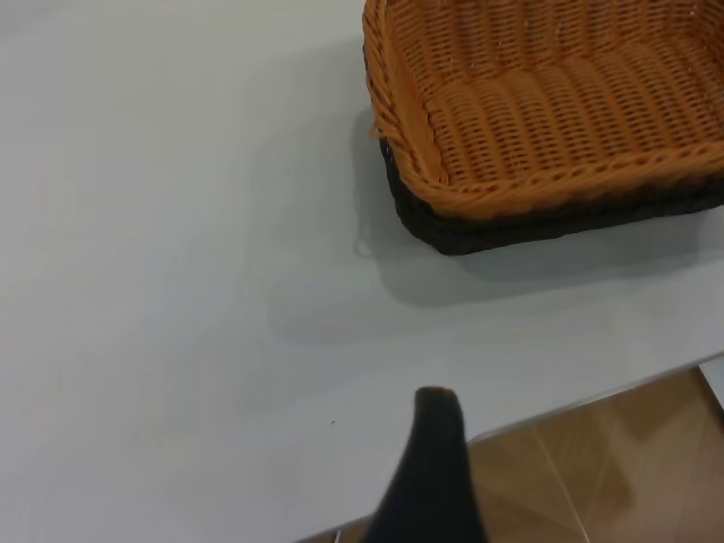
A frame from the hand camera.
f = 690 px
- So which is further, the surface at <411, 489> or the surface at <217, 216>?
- Of the surface at <411, 489> and the surface at <217, 216>, the more distant from the viewpoint is the surface at <217, 216>.
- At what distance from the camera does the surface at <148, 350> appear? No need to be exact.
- From where the picture was taken, the surface at <148, 350> is about 52 cm away.
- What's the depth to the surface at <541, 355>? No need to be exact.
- The camera is separated from the surface at <541, 355> by 51 cm.
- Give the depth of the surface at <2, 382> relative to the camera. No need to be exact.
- From the viewpoint of this photo, the surface at <2, 382> is 51 cm away.
